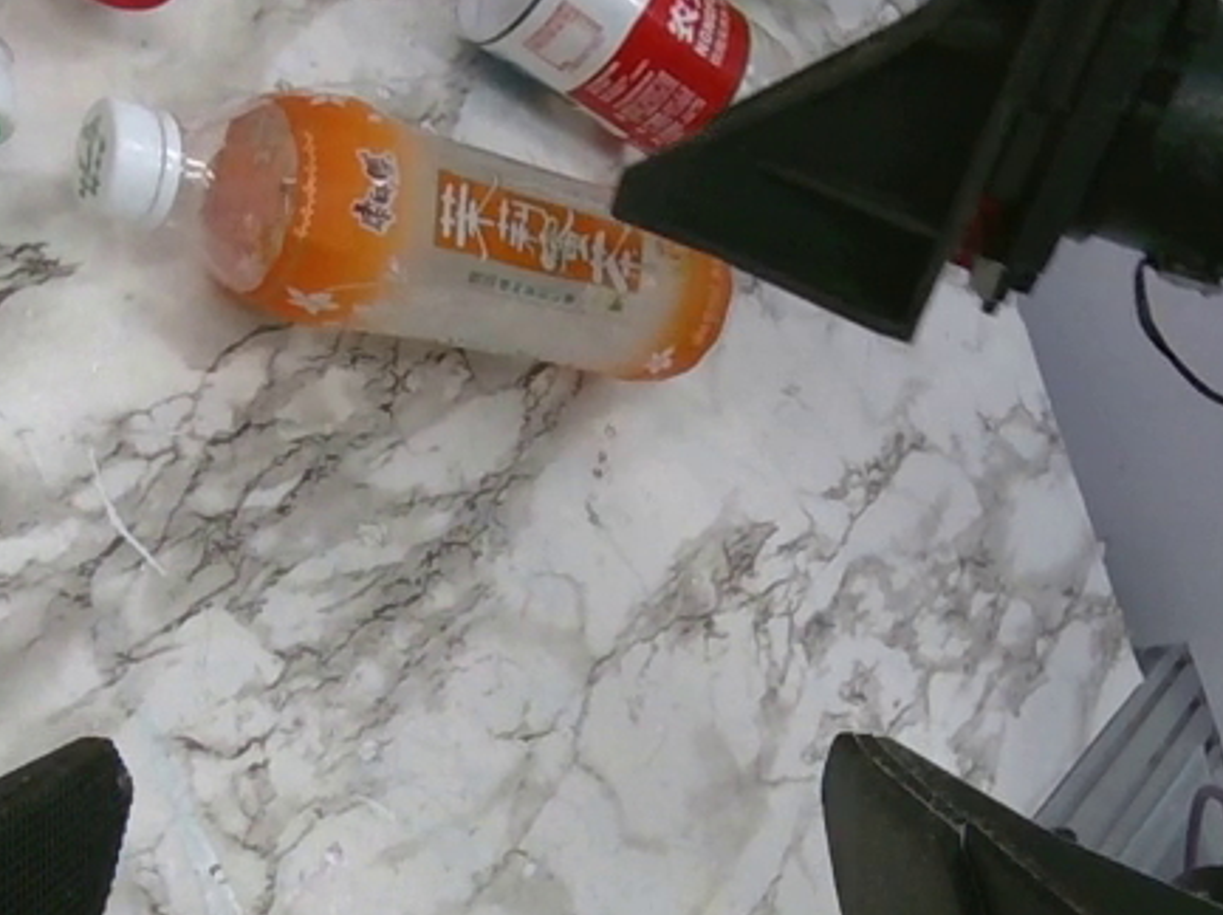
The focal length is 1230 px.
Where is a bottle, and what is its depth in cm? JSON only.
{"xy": [374, 227], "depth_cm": 33.1}
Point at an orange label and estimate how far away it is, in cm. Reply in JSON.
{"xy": [506, 227], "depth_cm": 35.9}
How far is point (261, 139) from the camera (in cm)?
32.9
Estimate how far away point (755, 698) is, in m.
0.504
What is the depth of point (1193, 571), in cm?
75.7
